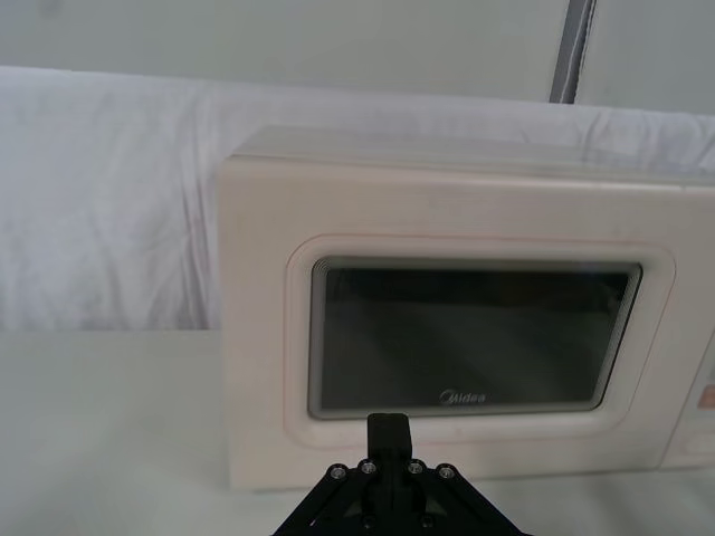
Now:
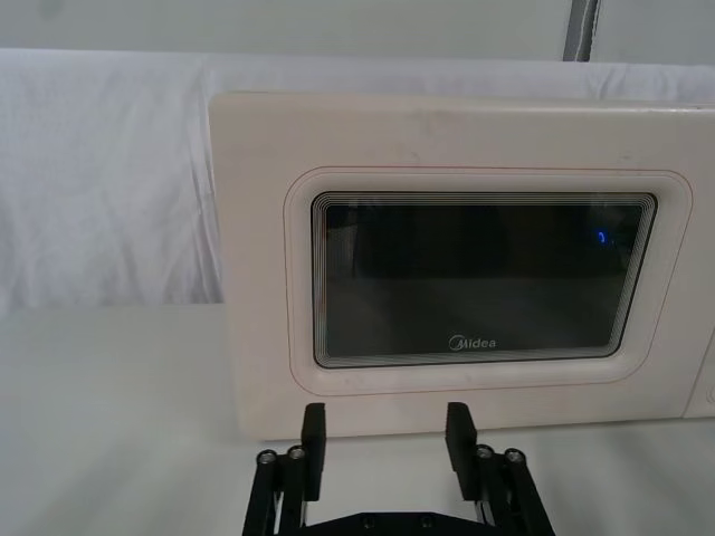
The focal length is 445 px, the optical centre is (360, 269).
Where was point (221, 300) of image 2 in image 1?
[208, 327]
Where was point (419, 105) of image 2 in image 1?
[423, 178]
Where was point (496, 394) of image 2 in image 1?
[483, 446]
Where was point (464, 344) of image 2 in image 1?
[454, 398]
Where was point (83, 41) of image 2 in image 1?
[73, 55]
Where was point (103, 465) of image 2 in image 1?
[87, 512]
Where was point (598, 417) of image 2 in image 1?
[579, 467]
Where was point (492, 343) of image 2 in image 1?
[481, 397]
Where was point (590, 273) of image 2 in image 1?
[577, 334]
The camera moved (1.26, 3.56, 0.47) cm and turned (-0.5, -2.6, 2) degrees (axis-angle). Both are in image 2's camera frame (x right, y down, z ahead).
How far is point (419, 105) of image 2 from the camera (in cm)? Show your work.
In image 1: (423, 178)
Lens distortion: small
With the camera's turn undone = (423, 178) rotated by (0.5, 2.6, -2) degrees = (441, 171)
Parallax in y = 171 - 105 = 66 px
Pixels from centre = 171 - 269 = -98 px
Depth = (focal length * move down - pixels from centre * move ahead) / parallax = (445 * 3.56 - (-98) * 0.47) / 66 = (1584.2 - (-46.06)) / 66 = 1630.26 / 66 = 24.7 cm
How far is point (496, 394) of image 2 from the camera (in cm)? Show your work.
In image 1: (483, 446)
Lens distortion: small
With the camera's turn undone = (483, 446) rotated by (0.5, 2.6, -2) degrees = (511, 439)
Parallax in y = 439 - 394 = 45 px
Pixels from centre = 439 - 269 = 170 px
Depth = (focal length * move down - pixels from centre * move ahead) / parallax = (445 * 3.56 - 170 * 0.47) / 45 = (1584.2 - 79.9) / 45 = 1504.3 / 45 = 33.4 cm
